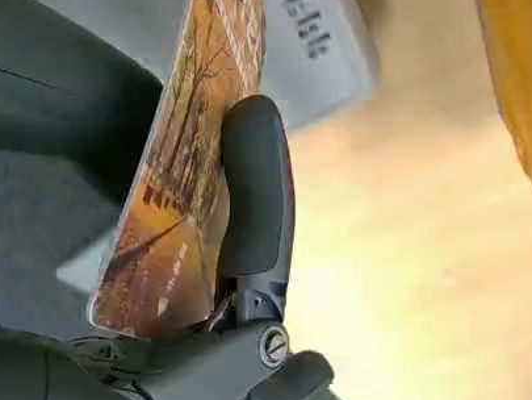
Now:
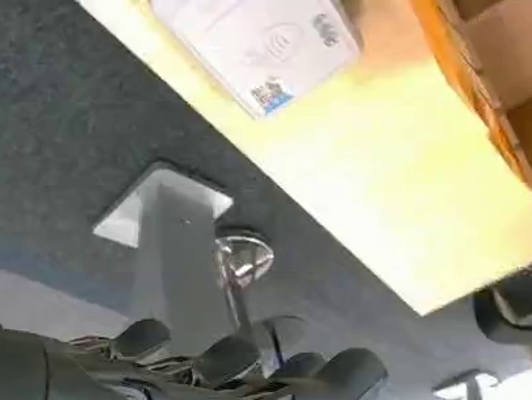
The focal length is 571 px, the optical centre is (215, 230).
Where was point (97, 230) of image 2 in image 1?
[61, 275]
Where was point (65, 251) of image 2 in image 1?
[23, 293]
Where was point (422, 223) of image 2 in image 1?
[433, 362]
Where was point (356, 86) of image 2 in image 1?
[361, 149]
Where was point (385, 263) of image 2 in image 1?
out of view
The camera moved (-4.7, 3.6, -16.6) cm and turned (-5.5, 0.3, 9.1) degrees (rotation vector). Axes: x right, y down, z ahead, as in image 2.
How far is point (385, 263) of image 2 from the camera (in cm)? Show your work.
Same point in image 1: out of view, so can't triangulate
Depth ~ 61.1 cm
